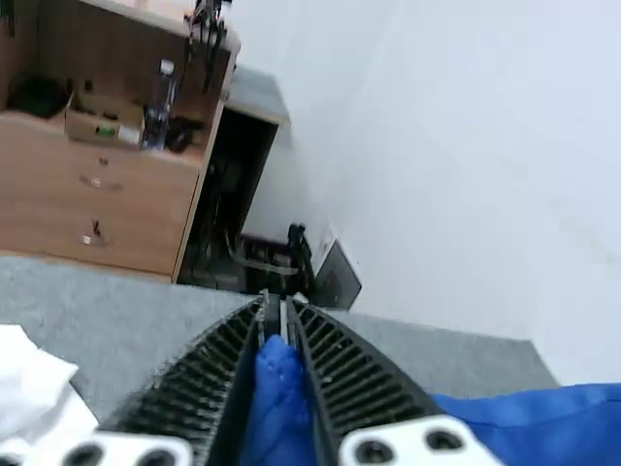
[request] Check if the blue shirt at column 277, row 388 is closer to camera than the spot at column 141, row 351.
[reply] yes
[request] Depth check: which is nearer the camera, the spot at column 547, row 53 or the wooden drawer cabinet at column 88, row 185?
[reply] the spot at column 547, row 53
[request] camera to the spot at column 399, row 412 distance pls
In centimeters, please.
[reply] 8.2 centimeters
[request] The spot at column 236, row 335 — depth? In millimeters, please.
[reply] 106 millimeters
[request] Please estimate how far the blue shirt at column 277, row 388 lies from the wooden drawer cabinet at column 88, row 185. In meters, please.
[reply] 1.366 meters
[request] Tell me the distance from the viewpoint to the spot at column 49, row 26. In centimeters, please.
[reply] 133.2 centimeters
